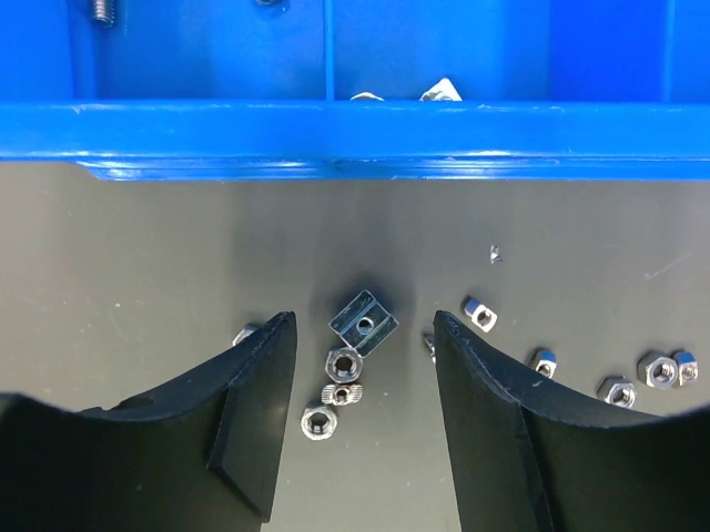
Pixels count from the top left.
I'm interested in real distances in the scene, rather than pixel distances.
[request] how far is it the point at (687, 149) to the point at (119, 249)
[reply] about 172 millimetres
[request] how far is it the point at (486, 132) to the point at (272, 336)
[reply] about 74 millimetres
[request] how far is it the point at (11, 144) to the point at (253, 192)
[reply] about 89 millimetres
